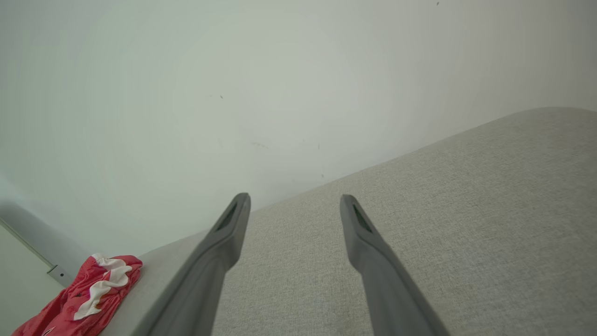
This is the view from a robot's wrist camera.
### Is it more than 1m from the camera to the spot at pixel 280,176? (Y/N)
N

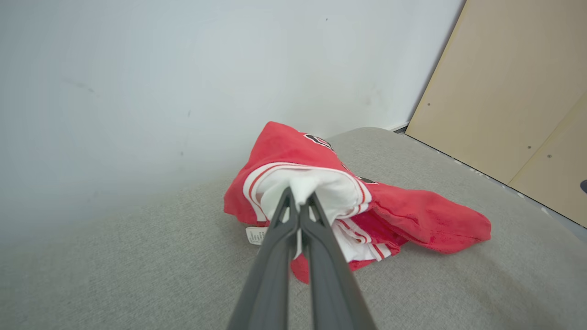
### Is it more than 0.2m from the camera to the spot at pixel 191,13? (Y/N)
Y

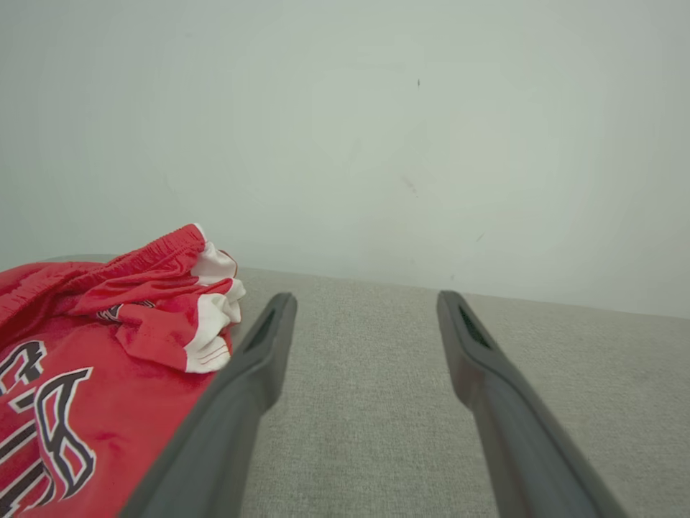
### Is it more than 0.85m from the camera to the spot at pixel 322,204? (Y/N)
N

